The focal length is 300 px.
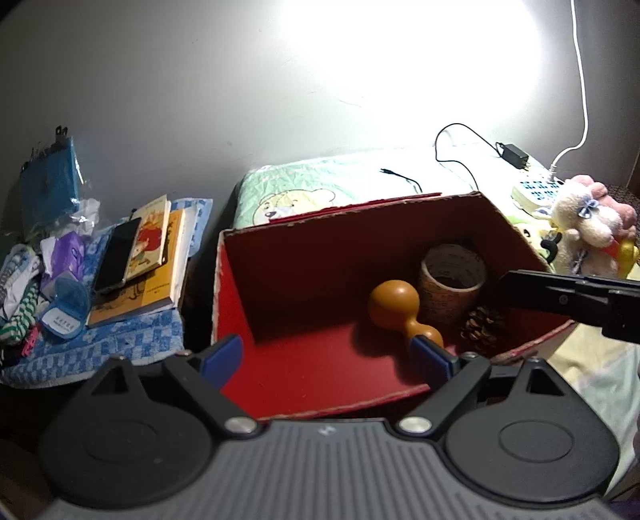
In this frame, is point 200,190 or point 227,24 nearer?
point 227,24

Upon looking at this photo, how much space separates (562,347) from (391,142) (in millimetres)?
596

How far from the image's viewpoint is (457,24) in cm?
47.9

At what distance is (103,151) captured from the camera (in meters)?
0.540

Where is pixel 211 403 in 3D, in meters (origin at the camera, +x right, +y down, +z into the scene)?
(-0.031, 0.036, 0.067)

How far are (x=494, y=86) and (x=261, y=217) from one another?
2.266ft

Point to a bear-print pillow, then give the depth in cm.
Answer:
[320,192], 57.6 cm

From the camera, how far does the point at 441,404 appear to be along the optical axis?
68 mm

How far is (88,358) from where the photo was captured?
33.8cm

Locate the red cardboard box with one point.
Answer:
[312, 256]

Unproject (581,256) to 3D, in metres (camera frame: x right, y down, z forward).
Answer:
(0.370, -0.014, 0.321)

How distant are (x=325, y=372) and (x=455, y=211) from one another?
236 mm

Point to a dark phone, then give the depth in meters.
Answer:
[118, 254], 0.440 meters

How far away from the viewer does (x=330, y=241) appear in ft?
1.036

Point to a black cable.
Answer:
(437, 145)

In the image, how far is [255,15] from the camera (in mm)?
431

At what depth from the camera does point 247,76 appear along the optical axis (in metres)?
0.524

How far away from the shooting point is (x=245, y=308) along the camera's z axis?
34.0 centimetres

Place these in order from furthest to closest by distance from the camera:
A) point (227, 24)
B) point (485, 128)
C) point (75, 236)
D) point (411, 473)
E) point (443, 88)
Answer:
point (485, 128), point (443, 88), point (75, 236), point (227, 24), point (411, 473)

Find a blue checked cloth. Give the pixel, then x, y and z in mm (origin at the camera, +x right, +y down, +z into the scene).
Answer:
(119, 340), at (-319, 114, 360)

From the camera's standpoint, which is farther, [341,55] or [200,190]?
[200,190]

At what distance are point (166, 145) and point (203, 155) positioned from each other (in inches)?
3.85
